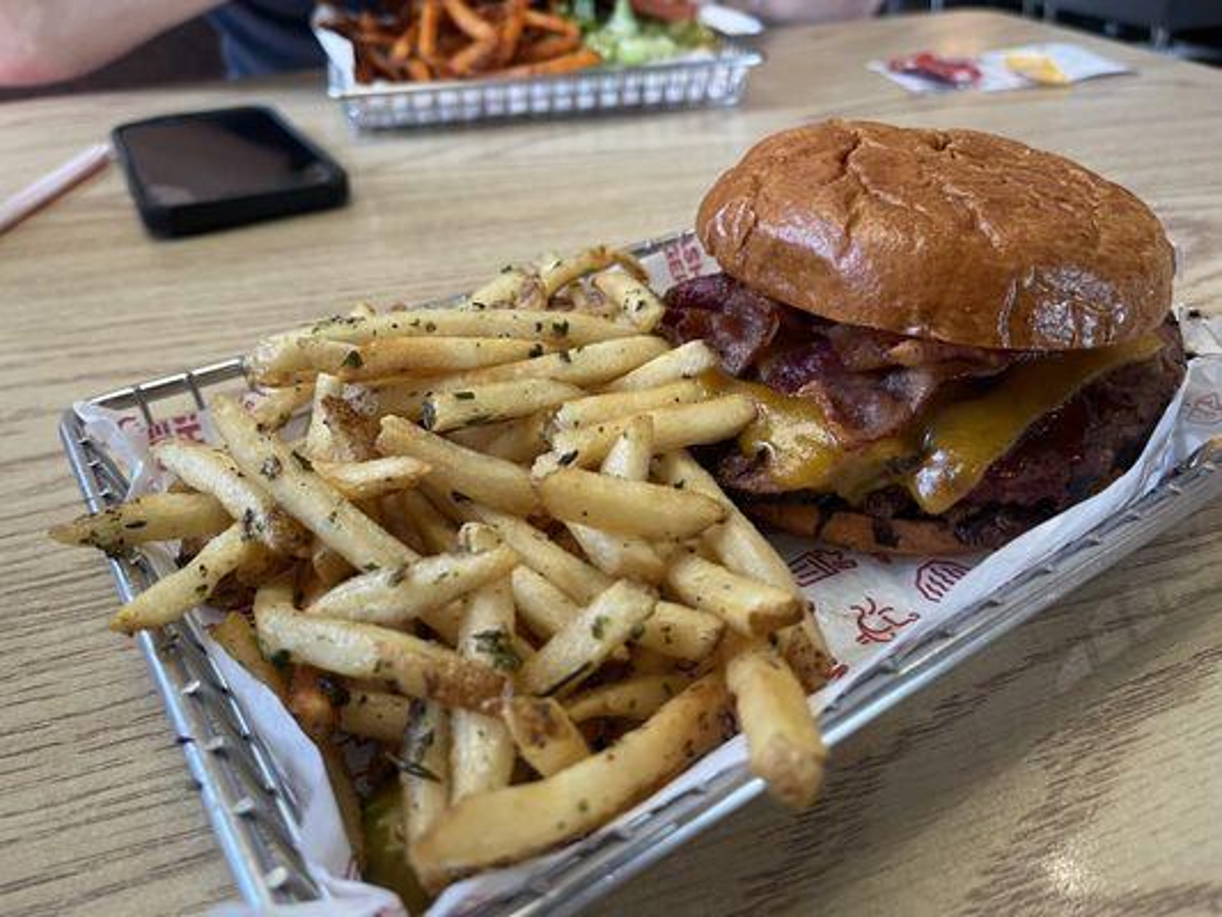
The longest measurement of the melted cheddar cheese at column 927, row 441 is around 10.4 cm.
The pile of french fries at column 494, row 558 is approximately 15.2 cm in width.
Edge to edge, the burger at column 927, row 333 spans 12.6 cm.
Measured along its longest side, the larger of the french fry at column 443, row 326 and the golden brown bun at column 941, row 237 is the golden brown bun.
When the melted cheddar cheese at column 927, row 441 and the pile of french fries at column 494, row 558 are compared by distance to the camera, the closer is the pile of french fries.
